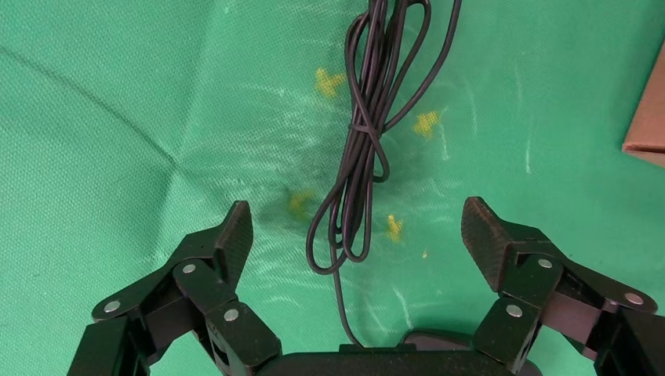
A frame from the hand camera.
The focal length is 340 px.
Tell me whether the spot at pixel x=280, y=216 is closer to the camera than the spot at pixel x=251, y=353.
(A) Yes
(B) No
B

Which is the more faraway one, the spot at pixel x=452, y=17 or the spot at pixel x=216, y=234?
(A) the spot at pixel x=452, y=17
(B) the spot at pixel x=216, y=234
A

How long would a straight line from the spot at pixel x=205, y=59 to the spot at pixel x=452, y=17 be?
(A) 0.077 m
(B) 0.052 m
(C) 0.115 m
C

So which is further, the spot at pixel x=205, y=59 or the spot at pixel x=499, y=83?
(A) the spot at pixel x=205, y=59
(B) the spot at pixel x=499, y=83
B

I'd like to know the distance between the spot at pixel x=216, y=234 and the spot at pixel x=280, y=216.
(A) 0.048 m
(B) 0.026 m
A

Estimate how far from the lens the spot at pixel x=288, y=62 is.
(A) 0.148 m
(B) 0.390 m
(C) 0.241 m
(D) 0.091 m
A

